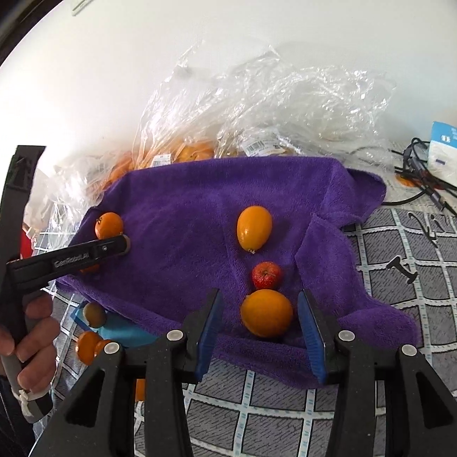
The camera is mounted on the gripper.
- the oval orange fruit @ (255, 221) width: 3.1 cm
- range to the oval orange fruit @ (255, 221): 18.4 cm
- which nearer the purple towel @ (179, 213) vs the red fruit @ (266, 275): The red fruit
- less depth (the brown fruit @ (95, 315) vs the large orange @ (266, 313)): The large orange
